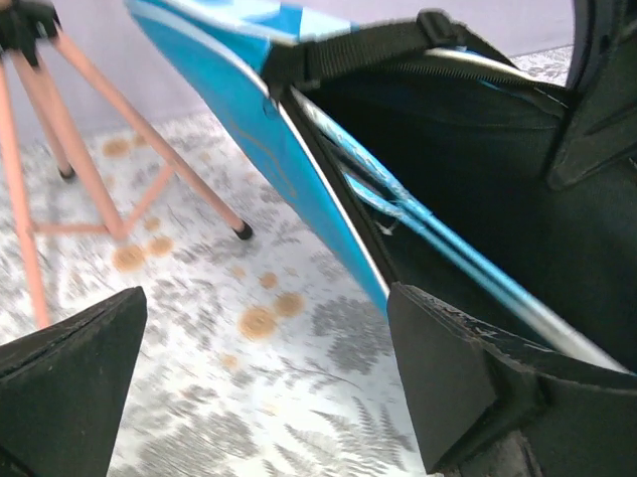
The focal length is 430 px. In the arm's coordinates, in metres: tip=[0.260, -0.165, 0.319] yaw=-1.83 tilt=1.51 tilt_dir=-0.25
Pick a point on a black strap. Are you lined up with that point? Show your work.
Black strap: at (313, 61)
Going straight down, the gripper lands at: (276, 458)
Error right in the picture ~ 0.022 m
Error up in the picture ~ 0.130 m
Picture right, in the arm's axes = (cos(yaw), sin(yaw)) = (cos(-1.83), sin(-1.83)) = (-0.256, -0.967)
Picture up, in the arm's axes = (-sin(yaw), cos(yaw)) = (0.967, -0.256)
Move = error right * picture right + error up * picture up = 0.022 * (-0.256, -0.967) + 0.130 * (0.967, -0.256) = (0.120, -0.055) m
Target = tip + move = (0.260, -0.165) + (0.120, -0.055) = (0.380, -0.220) m
Length of the move = sqrt(0.120**2 + (-0.055)**2) = 0.132 m
Lined up (within 0.02 m)? 0.132 >= 0.02, so no
